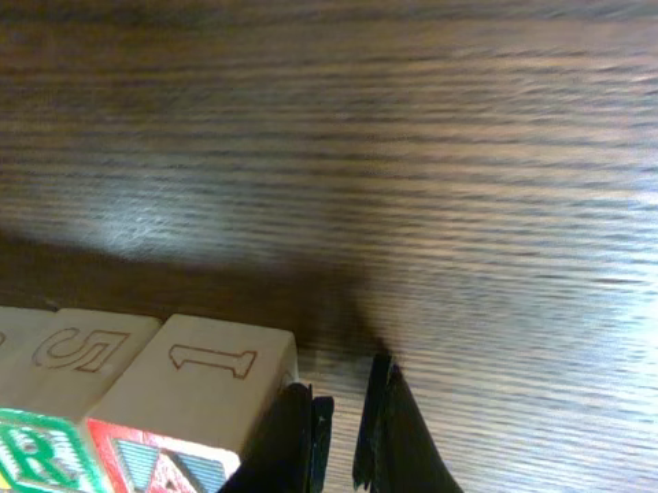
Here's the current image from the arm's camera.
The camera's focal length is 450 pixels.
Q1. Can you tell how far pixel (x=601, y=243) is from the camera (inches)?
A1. 2.8 inches

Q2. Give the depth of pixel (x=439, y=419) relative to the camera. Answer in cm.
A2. 9.9 centimetres

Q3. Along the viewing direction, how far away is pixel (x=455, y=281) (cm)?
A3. 8.1 centimetres

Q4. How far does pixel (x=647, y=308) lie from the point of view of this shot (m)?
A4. 0.075 metres

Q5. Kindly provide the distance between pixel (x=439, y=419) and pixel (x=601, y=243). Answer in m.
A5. 0.051 metres

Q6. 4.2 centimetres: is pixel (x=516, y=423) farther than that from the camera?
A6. yes

